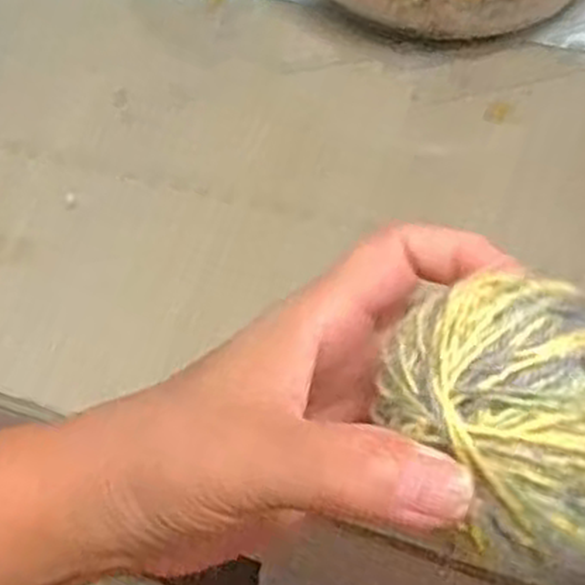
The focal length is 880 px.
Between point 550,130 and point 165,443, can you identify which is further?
point 550,130

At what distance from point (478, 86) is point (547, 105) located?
4.2 cm

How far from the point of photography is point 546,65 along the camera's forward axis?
56.4 cm

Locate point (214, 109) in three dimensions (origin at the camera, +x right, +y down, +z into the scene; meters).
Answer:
(-0.048, -0.114, 0.534)

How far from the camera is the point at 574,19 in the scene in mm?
582

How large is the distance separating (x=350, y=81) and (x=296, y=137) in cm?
6.0

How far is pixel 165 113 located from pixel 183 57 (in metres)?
0.05

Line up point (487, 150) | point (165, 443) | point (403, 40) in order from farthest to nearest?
point (403, 40), point (487, 150), point (165, 443)

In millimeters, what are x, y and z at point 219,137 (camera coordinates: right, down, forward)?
(-45, -94, 522)

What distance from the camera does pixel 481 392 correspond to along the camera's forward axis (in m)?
0.21

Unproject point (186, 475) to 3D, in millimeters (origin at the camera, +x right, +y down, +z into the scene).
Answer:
(-27, 46, 224)

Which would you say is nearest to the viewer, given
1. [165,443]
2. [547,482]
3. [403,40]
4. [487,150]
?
[547,482]

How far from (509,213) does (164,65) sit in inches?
9.25

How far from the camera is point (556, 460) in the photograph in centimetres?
20.4

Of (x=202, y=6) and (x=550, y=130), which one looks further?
(x=202, y=6)

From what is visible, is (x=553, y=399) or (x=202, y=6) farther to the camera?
(x=202, y=6)

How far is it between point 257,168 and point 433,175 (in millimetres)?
101

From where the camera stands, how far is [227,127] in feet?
1.73

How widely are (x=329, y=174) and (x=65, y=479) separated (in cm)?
30.3

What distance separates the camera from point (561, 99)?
54.9 centimetres

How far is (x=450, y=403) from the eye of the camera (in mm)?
208

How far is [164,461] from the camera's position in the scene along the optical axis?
0.23 m

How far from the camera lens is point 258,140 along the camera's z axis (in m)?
0.52
